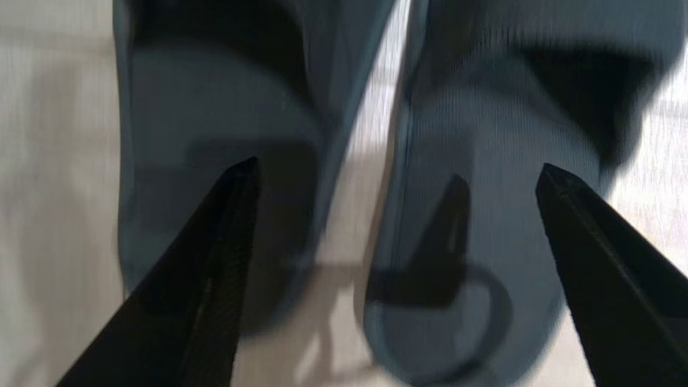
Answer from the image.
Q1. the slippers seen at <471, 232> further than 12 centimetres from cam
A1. Yes

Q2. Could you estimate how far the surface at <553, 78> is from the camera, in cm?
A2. I'd estimate 16.1 centimetres.

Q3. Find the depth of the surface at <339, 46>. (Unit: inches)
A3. Maybe 6.3 inches.

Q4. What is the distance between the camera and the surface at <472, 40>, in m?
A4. I'd say 0.154 metres.

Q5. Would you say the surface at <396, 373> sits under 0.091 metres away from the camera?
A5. No

